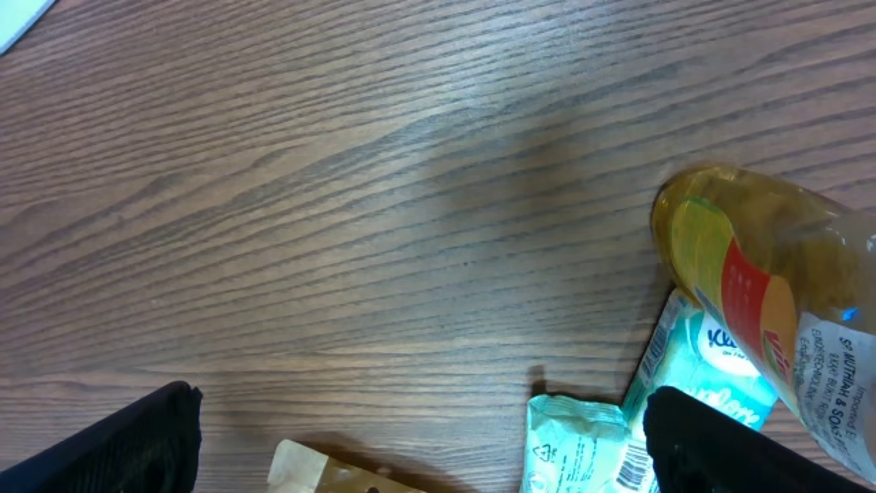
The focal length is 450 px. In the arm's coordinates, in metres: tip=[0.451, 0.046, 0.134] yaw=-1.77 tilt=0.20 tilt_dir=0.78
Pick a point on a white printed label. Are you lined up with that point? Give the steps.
White printed label: at (835, 367)
Going straight down, the gripper lands at: (481, 230)
Gap right in the image ≈ 0.080 m
Gap up in the image ≈ 0.012 m, ignoring height (the point only appears below the landing spot because of the viewpoint)
Image right, in the arm's axes = (cos(yaw), sin(yaw)) = (cos(-1.77), sin(-1.77)) = (-0.198, -0.980)
Image up, in the arm's axes = (-sin(yaw), cos(yaw)) = (0.980, -0.198)
Move = gap right · image right + gap up · image up = 0.080 · (-0.198, -0.980) + 0.012 · (0.980, -0.198) = (-0.004, -0.081) m
Target = tip + move = (0.451, 0.046) + (-0.004, -0.081) = (0.447, -0.035) m
Length of the move = √((-0.004)² + (-0.081)²) = 0.081 m
Lined up (within 0.02 m)? 0.081 ≥ 0.02, so no
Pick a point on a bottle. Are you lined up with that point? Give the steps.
Bottle: at (768, 254)
Going straight down, the gripper lands at: (481, 230)
Gap right in the image ≈ 0.081 m
Gap up in the image ≈ 0.025 m, ignoring height (the point only appears below the landing spot because of the viewpoint)
Image right, in the arm's axes = (cos(yaw), sin(yaw)) = (cos(-1.77), sin(-1.77)) = (-0.198, -0.980)
Image up, in the arm's axes = (-sin(yaw), cos(yaw)) = (0.980, -0.198)
Move = gap right · image right + gap up · image up = 0.081 · (-0.198, -0.980) + 0.025 · (0.980, -0.198) = (0.008, -0.084) m
Target = tip + move = (0.451, 0.046) + (0.008, -0.084) = (0.459, -0.038) m
Length of the move = √(0.008² + (-0.084)²) = 0.084 m
Lined up (within 0.02 m)? 0.084 ≥ 0.02, so no
